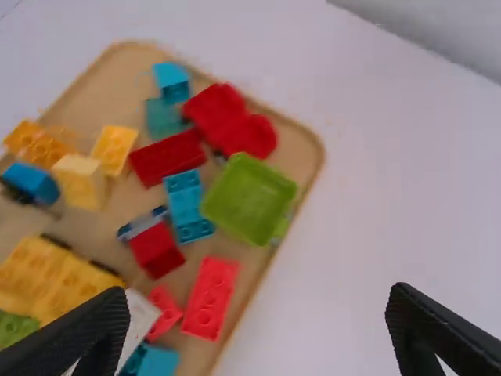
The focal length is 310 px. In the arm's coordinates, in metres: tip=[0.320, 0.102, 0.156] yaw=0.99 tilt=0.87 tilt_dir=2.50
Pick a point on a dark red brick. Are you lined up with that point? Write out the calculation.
Dark red brick: at (166, 157)
Spot straight below the gripper: (243, 315)
Offset right in the image ≈ -0.075 m
Offset up in the image ≈ 0.138 m
Image right, in the arm's axes = (cos(yaw), sin(yaw)) = (cos(0.99), sin(0.99)) = (0.549, 0.836)
Image up, in the arm's axes = (-sin(yaw), cos(yaw)) = (-0.836, 0.549)
Move = offset right × image right + offset up × image up = -0.075 × (0.549, 0.836) + 0.138 × (-0.836, 0.549) = (-0.157, 0.013) m
New position = tip + move = (0.320, 0.102) + (-0.157, 0.013) = (0.163, 0.115) m
Distance to move = √((-0.157)² + 0.013²) = 0.158 m
Lined up (within 0.02 m)? 0.158 ≥ 0.02, so no
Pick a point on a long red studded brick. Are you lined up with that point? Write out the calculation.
Long red studded brick: at (212, 298)
Spot straight below the gripper: (243, 315)
Offset right in the image ≈ -0.027 m
Offset up in the image ≈ 0.014 m
Image right, in the arm's axes = (cos(yaw), sin(yaw)) = (cos(0.99), sin(0.99)) = (0.549, 0.836)
Image up, in the arm's axes = (-sin(yaw), cos(yaw)) = (-0.836, 0.549)
Move = offset right × image right + offset up × image up = -0.027 × (0.549, 0.836) + 0.014 × (-0.836, 0.549) = (-0.027, -0.015) m
New position = tip + move = (0.320, 0.102) + (-0.027, -0.015) = (0.293, 0.087) m
Distance to move = √((-0.027)² + (-0.015)²) = 0.031 m
Lined up (within 0.02 m)? 0.031 ≥ 0.02, so no
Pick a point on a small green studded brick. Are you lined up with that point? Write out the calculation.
Small green studded brick: at (14, 324)
Spot straight below the gripper: (243, 315)
Offset right in the image ≈ -0.178 m
Offset up in the image ≈ -0.007 m
Image right, in the arm's axes = (cos(yaw), sin(yaw)) = (cos(0.99), sin(0.99)) = (0.549, 0.836)
Image up, in the arm's axes = (-sin(yaw), cos(yaw)) = (-0.836, 0.549)
Move = offset right × image right + offset up × image up = -0.178 × (0.549, 0.836) + (-0.007) × (-0.836, 0.549) = (-0.092, -0.153) m
New position = tip + move = (0.320, 0.102) + (-0.092, -0.153) = (0.228, -0.051) m
Distance to move = √((-0.092)² + (-0.153)²) = 0.179 m
Lined up (within 0.02 m)? 0.179 ≥ 0.02, so no
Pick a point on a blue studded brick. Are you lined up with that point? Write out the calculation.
Blue studded brick: at (186, 205)
Spot straight below the gripper: (243, 315)
Offset right in the image ≈ -0.053 m
Offset up in the image ≈ 0.092 m
Image right, in the arm's axes = (cos(yaw), sin(yaw)) = (cos(0.99), sin(0.99)) = (0.549, 0.836)
Image up, in the arm's axes = (-sin(yaw), cos(yaw)) = (-0.836, 0.549)
Move = offset right × image right + offset up × image up = -0.053 × (0.549, 0.836) + 0.092 × (-0.836, 0.549) = (-0.106, 0.006) m
New position = tip + move = (0.320, 0.102) + (-0.106, 0.006) = (0.214, 0.108) m
Distance to move = √((-0.106)² + 0.006²) = 0.106 m
Lined up (within 0.02 m)? 0.106 ≥ 0.02, so no
